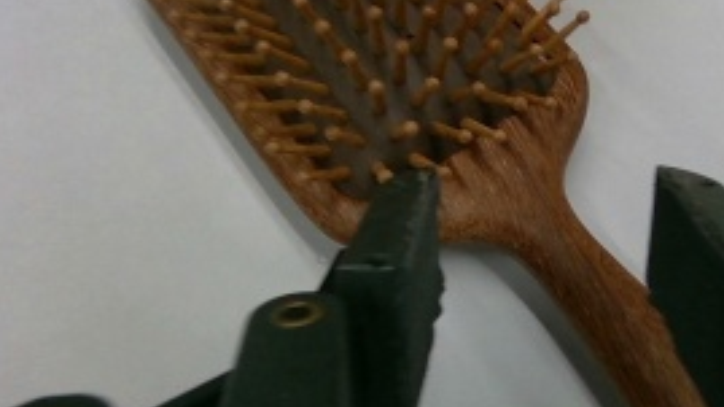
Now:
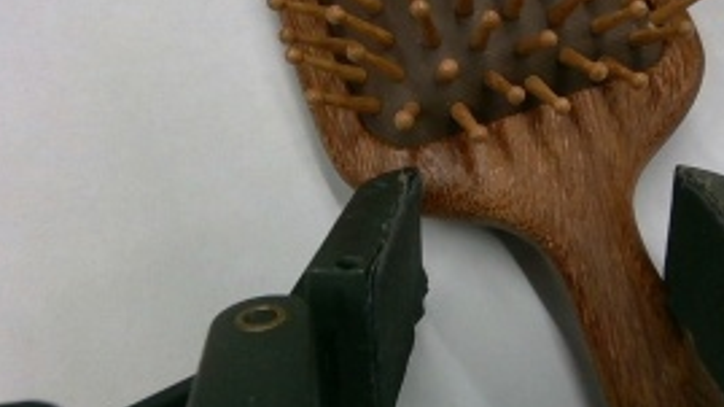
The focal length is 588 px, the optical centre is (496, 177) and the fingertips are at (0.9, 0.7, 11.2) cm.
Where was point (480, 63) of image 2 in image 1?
[423, 117]
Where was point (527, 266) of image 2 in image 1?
[499, 269]
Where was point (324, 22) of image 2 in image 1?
[291, 112]
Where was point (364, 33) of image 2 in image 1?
[327, 116]
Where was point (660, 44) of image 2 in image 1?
[553, 70]
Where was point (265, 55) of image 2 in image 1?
[224, 138]
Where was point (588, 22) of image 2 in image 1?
[496, 67]
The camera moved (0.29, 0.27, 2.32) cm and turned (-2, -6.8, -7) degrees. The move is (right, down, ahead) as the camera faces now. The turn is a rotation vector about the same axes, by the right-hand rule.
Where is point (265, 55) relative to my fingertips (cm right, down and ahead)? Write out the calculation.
Same point in image 1: (224, 138)
Lens distortion: small
Without the rotation = (224, 138) rotated by (2, 6.8, 7) degrees = (311, 92)
Parallax in x = 311 - 265 = 46 px
Pixels from centre = 311 - 496 = -185 px
Depth = (focal length * move right - pixels from centre * move ahead) / parallax = (588 * 0.29 - (-185) * 2.32) / 46 = (170.52 - (-429.2)) / 46 = 599.72 / 46 = 13.0 cm
Right of the camera = (x - centre x) * depth / focal length = (265 - 496) * 13.0 / 588 = -5.1 cm
Down from the camera = (y - centre y) * depth / focal length = (55 - 177) * 13.0 / 588 = -2.7 cm
Offset = (right, down, depth) - fingertips = (-5.1, -2.7, 13.0) - (0.9, 0.7, 11.2) = (-6.0, -3.4, 1.8) cm
Between the fingers? no
